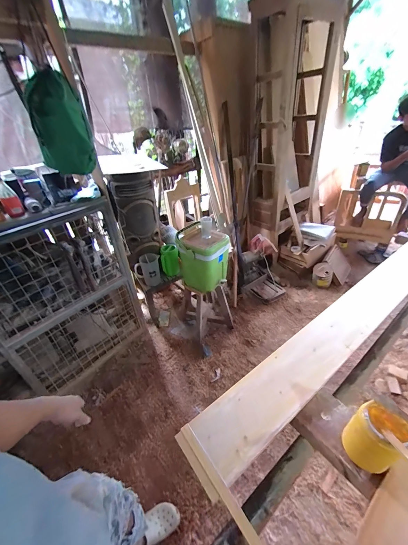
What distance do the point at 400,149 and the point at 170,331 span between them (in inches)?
94.44

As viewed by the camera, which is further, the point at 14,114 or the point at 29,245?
the point at 14,114

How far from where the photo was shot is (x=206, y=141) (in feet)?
7.634

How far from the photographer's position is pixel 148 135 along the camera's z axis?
2.075m

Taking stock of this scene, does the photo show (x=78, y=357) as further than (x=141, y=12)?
No

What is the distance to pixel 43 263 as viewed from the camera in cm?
110.6

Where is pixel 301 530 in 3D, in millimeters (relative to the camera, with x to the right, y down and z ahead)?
(410, 1085, 986)

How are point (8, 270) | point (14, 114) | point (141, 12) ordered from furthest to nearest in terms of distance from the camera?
point (141, 12) > point (14, 114) > point (8, 270)

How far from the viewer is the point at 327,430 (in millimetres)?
578

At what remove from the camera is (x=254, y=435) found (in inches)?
22.09

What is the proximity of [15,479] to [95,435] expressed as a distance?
4.380 feet

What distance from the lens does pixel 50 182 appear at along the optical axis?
3.800 feet

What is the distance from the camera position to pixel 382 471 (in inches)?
19.59

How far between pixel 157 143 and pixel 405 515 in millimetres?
2295

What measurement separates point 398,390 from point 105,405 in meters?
1.747

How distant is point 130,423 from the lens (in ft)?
4.445

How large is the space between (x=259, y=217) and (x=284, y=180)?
404 mm

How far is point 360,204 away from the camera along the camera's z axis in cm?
236.4

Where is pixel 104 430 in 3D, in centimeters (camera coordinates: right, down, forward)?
(-56.6, 89.4, 132.7)

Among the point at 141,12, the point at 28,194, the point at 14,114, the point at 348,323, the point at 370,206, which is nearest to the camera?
the point at 348,323

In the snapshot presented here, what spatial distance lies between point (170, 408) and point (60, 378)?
0.678 metres

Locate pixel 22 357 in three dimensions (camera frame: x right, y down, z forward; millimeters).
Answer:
(-905, 423, 1171)

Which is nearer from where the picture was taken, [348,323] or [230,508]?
[230,508]
